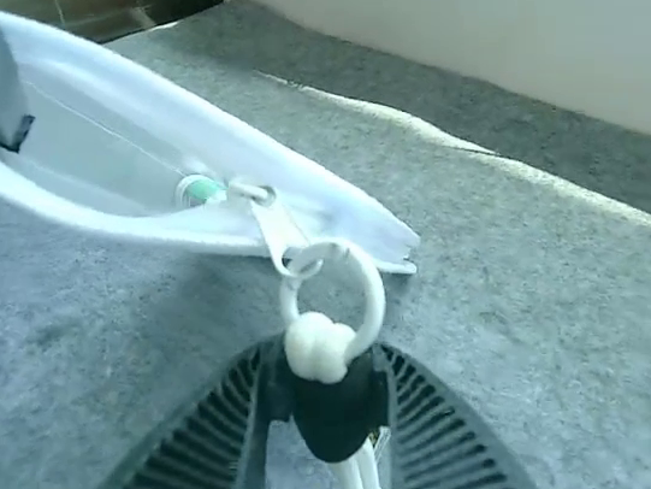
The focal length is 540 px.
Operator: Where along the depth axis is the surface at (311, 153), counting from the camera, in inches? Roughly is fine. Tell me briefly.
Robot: The camera sees the surface at (311, 153) at a depth of 16 inches.
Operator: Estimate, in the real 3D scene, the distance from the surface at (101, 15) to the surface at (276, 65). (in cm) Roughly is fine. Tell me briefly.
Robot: The straight-line distance between the surface at (101, 15) and the surface at (276, 65) is 25 centimeters.
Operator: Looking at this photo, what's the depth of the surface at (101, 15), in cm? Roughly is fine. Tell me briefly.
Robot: From the viewpoint of this photo, the surface at (101, 15) is 63 centimeters away.
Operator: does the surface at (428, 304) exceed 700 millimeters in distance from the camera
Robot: No.
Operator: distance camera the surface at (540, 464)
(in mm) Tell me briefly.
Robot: The depth of the surface at (540, 464) is 216 millimeters.
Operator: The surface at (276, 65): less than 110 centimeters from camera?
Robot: Yes.
